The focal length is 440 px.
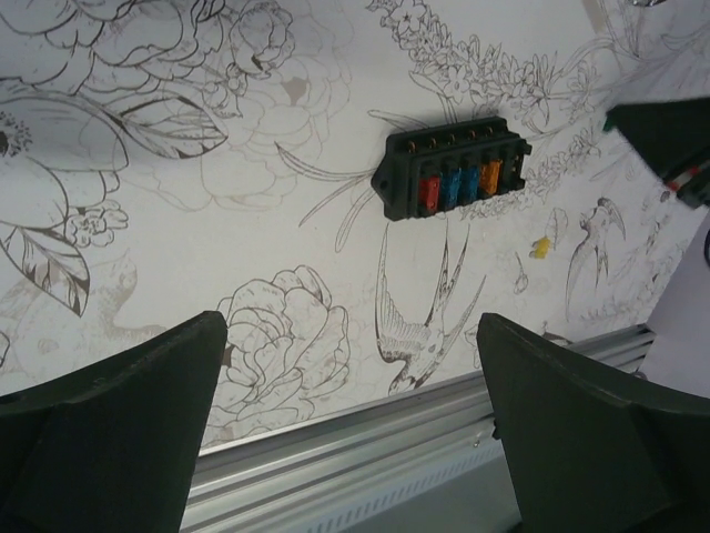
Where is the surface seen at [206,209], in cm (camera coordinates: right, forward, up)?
(-7.2, 21.1, 2.9)

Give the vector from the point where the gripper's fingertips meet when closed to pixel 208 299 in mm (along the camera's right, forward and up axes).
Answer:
(-73, 83, 1)

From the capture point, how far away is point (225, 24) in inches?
7.08

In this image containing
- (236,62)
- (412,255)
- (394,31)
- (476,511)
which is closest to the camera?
(236,62)

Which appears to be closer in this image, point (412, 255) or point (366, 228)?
point (366, 228)

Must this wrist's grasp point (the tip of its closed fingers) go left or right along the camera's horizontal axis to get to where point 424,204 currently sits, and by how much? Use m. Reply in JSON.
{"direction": "right", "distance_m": 0.045}

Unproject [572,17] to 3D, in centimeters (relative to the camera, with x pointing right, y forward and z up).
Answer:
(14.6, 28.9, 16.9)

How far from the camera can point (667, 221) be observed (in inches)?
21.14

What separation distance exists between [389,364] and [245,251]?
6.67 inches

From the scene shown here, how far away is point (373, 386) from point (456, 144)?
0.198 meters

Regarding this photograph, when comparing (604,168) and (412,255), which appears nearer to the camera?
(412,255)

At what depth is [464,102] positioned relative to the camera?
0.270m

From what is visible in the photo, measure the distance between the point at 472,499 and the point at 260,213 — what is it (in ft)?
1.722

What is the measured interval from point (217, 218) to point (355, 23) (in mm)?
116

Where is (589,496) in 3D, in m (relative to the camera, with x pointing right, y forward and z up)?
(0.043, 0.080, -0.042)

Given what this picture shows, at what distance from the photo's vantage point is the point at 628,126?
34.1 centimetres

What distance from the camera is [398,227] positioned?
287 mm

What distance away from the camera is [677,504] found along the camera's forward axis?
0.203 ft

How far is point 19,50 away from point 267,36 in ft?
0.303

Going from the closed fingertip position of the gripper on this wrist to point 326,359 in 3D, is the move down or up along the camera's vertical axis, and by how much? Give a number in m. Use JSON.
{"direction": "down", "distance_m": 0.046}

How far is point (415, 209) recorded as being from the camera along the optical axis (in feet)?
0.818

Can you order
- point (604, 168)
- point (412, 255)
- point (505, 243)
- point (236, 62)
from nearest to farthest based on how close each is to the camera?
point (236, 62)
point (412, 255)
point (505, 243)
point (604, 168)

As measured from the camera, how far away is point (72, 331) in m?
0.201

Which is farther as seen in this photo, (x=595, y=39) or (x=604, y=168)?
(x=604, y=168)

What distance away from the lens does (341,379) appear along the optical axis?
1.064 ft

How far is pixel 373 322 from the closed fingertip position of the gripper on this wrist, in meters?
0.168

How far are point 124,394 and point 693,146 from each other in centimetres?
37.3
